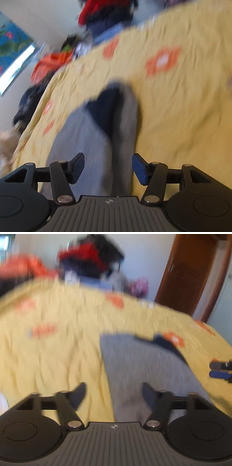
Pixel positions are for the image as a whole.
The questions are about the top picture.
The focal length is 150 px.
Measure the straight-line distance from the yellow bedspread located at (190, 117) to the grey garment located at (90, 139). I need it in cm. I'd say 15.9 cm.
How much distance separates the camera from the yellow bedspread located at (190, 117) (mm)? Somewhere near 193 mm.
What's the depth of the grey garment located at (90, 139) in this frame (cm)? Its depth is about 24.1 cm.
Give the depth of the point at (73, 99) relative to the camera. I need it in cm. Close to 52.0 cm.
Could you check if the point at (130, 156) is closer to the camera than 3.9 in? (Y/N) N
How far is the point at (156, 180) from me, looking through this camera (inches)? Around 2.9 in.
